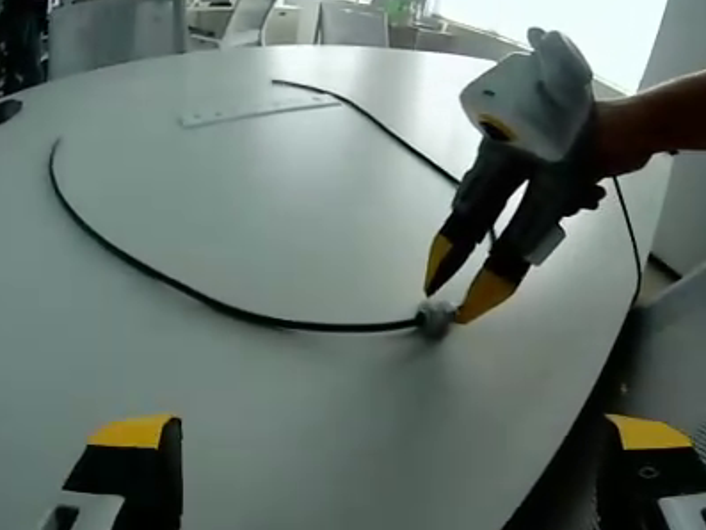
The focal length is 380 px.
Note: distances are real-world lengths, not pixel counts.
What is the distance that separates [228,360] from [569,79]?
263 millimetres

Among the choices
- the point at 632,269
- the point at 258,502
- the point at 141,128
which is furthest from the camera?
the point at 141,128

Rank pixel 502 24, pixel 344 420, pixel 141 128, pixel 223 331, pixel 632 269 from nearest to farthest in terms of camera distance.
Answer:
pixel 344 420 → pixel 223 331 → pixel 632 269 → pixel 141 128 → pixel 502 24

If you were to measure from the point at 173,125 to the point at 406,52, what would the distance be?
123.2 cm

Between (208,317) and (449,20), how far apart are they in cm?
315.1

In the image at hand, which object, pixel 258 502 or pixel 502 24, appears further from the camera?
pixel 502 24

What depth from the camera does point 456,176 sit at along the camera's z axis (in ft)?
1.603

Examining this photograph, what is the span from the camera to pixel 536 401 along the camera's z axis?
0.236 m

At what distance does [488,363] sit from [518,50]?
2.698 meters

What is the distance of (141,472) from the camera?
7.1cm

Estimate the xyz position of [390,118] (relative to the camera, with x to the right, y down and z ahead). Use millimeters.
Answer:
(63, -261, 631)

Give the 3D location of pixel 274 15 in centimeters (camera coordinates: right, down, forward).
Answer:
(-80.7, -236.5, 297.3)

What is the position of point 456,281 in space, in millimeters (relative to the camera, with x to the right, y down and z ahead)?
(91, 15, 324)

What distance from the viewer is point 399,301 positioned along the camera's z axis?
0.973ft

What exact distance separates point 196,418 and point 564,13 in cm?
285.1

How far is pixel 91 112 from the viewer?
51.3 cm

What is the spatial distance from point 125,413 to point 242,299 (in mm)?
122

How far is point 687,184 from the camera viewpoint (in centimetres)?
156.9

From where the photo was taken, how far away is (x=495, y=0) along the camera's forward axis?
218.4cm

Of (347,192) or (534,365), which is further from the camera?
(347,192)

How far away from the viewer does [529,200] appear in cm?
22.5

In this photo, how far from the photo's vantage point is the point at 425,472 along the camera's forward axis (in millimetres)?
192

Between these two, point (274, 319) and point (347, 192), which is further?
point (347, 192)
